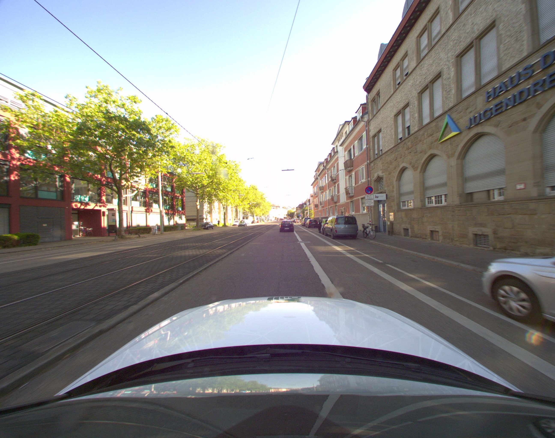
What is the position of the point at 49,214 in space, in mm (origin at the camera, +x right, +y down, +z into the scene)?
(-20234, -311, 18088)

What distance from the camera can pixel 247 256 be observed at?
8.61 metres

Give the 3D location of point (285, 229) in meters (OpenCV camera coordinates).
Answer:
(0.50, 1.28, 23.61)

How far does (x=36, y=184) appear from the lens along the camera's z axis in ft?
57.2

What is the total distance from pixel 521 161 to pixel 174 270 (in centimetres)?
1166

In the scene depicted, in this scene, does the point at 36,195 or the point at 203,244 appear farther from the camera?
the point at 36,195

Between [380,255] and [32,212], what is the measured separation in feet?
84.8

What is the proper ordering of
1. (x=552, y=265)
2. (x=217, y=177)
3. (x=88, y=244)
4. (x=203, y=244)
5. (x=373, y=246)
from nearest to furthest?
(x=552, y=265) → (x=373, y=246) → (x=203, y=244) → (x=88, y=244) → (x=217, y=177)

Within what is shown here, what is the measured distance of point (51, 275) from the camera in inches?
225

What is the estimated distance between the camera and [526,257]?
3054 millimetres

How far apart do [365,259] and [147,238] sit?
2093cm

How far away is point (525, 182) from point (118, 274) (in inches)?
501

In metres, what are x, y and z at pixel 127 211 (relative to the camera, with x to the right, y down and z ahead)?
(-20.06, -0.81, 27.12)

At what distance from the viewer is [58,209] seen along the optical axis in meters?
18.9

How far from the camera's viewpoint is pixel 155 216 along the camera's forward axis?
33133mm

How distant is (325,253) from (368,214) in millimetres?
12731

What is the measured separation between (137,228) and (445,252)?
30.8 meters

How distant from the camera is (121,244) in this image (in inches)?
603

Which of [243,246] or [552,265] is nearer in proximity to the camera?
[552,265]

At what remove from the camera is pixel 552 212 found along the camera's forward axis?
6.22m

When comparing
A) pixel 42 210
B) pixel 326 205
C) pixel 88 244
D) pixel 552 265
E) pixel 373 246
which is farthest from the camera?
pixel 326 205

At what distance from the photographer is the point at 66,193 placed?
1959cm

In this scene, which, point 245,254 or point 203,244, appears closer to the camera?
point 245,254
